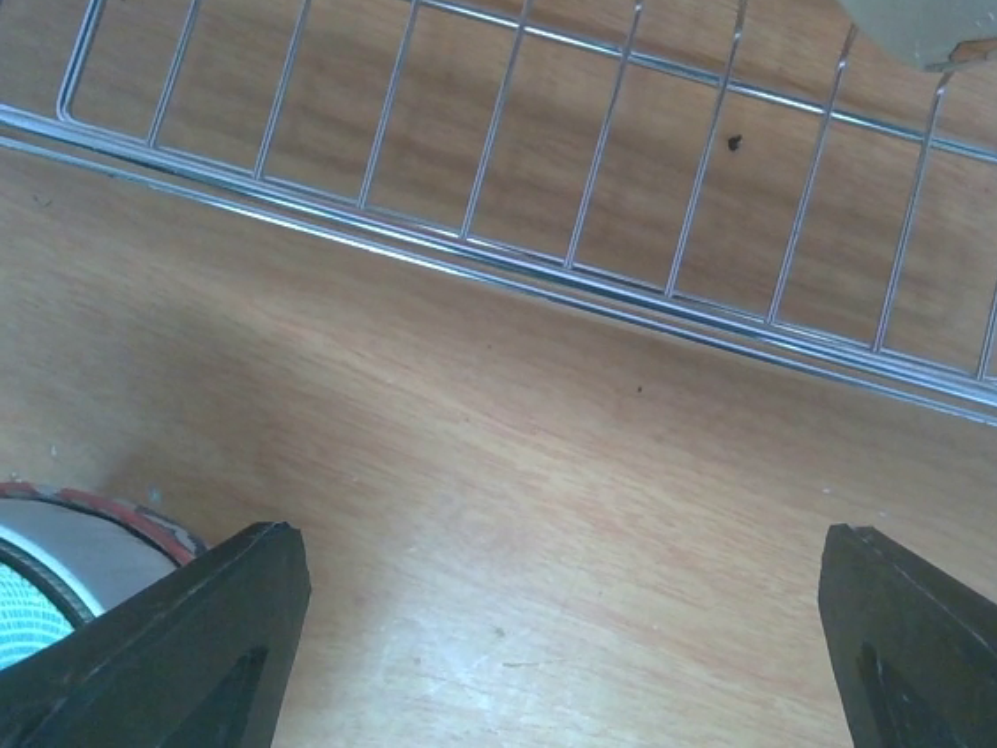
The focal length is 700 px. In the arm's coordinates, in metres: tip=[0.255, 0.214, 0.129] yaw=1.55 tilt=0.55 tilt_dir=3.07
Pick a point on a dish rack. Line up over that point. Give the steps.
Dish rack: pixel (987, 386)
Where the gripper would land: (556, 466)
Offset right in the picture ≈ 0.138 m
Offset up in the picture ≈ 0.024 m
Picture right, in the arm's axes = (cos(yaw), sin(yaw)) = (cos(1.55), sin(1.55)) = (0.021, 1.000)
Picture up, in the arm's axes = (-sin(yaw), cos(yaw)) = (-1.000, 0.021)
Move = offset right × picture right + offset up × picture up = 0.138 × (0.021, 1.000) + 0.024 × (-1.000, 0.021) = (-0.021, 0.139) m
New position = tip + move = (0.255, 0.214) + (-0.021, 0.139) = (0.234, 0.353) m
Distance to move = √((-0.021)² + 0.139²) = 0.141 m
Lined up to begin with (within 0.02 m)? 0.141 ≥ 0.02, so no
